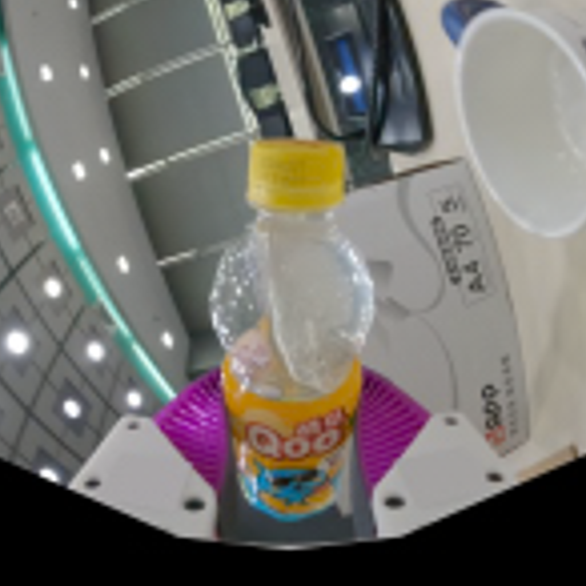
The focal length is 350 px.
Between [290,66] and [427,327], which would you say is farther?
[290,66]

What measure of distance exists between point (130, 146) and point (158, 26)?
1.89 m

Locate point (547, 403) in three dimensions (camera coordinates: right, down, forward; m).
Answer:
(0.236, 0.117, 0.251)

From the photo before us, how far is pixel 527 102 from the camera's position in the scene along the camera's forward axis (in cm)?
12.7

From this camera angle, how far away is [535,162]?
13.4 cm

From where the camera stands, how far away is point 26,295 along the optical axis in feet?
6.95

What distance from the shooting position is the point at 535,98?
12.5cm

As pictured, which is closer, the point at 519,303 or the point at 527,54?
the point at 527,54

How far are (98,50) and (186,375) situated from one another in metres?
5.12

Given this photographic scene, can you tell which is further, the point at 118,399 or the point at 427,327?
the point at 118,399

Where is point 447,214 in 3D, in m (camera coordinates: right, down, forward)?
(0.138, -0.065, 0.286)

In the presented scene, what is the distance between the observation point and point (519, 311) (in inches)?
10.94

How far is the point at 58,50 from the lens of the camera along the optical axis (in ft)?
8.87

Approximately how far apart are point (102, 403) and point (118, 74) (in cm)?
444.2

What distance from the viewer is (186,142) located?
4456 millimetres

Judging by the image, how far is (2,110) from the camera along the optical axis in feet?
6.29

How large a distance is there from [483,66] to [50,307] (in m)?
3.11

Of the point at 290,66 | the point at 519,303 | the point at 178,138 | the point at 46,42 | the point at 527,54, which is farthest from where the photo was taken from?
the point at 178,138

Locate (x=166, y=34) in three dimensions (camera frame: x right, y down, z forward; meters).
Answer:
(-1.851, -3.617, 3.766)

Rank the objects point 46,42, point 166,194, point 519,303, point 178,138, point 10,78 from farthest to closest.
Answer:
point 166,194
point 178,138
point 46,42
point 10,78
point 519,303

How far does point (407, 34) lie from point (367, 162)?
4.748 feet

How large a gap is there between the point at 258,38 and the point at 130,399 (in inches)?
180.71

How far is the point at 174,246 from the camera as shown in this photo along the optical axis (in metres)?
5.04
